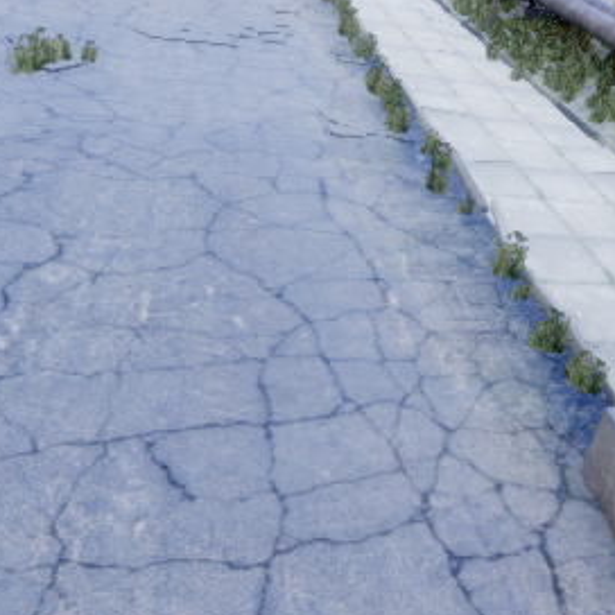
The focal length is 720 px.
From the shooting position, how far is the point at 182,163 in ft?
27.1

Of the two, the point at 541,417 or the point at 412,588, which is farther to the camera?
the point at 541,417

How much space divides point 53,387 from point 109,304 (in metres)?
0.98

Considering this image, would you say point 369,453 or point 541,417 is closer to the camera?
point 369,453

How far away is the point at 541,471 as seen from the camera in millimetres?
4907

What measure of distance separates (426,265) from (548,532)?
10.3ft

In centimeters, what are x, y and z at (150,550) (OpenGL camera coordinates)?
(-76, -124, -426)

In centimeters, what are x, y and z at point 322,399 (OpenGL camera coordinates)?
(15, -62, -533)

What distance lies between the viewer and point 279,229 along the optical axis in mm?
7295

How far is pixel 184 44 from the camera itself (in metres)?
12.1

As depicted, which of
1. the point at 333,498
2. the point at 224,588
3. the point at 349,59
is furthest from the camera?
the point at 349,59

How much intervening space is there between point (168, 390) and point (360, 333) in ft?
5.13

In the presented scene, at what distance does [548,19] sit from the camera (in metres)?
18.6

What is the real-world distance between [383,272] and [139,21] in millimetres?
8389

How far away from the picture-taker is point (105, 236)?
269 inches

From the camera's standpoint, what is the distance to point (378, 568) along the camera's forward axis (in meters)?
4.23

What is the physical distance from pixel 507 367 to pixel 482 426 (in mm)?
782

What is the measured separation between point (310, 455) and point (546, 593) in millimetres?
1647

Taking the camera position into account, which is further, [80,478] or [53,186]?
[53,186]

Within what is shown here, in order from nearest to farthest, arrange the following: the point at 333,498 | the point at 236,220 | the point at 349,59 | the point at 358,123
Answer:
the point at 333,498, the point at 236,220, the point at 358,123, the point at 349,59

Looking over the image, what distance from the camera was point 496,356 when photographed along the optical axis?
593cm

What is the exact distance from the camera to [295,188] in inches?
319

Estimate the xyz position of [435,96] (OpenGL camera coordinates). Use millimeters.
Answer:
(2158, 3577, -11680)
